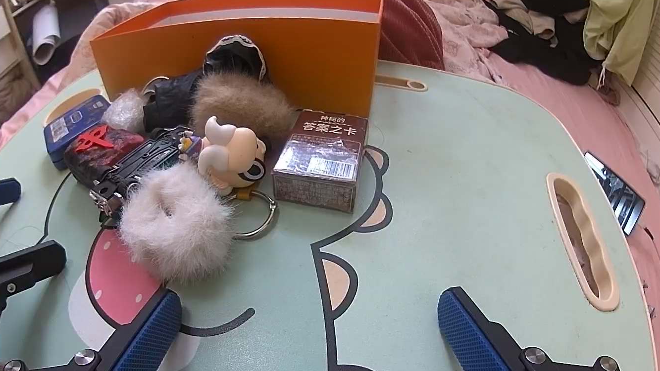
Which lies at the greater depth: the white fur pom at x=177, y=229 or the brown fur pom at x=234, y=98? Use a full sentence.
Answer: Between the white fur pom at x=177, y=229 and the brown fur pom at x=234, y=98, the more distant from the lens is the brown fur pom.
Could you estimate how far the brown card box at x=317, y=167 is from the camera? In centimetres, please. Use a full sentence.
Answer: The brown card box at x=317, y=167 lies at roughly 13.9 centimetres from the camera.
Would you say the brown card box at x=317, y=167 is wider than 2 centimetres?
Answer: Yes
Range to the orange box at x=317, y=42? In centimetres, please. Use a full sentence.
Answer: The camera is separated from the orange box at x=317, y=42 by 16.4 centimetres.
Any idea how far the white fur pom at x=177, y=229 is from the brown card box at x=317, y=167? In centimetres, please. Use a full sentence.
Answer: The brown card box at x=317, y=167 lies at a distance from the white fur pom at x=177, y=229 of about 6.8 centimetres.
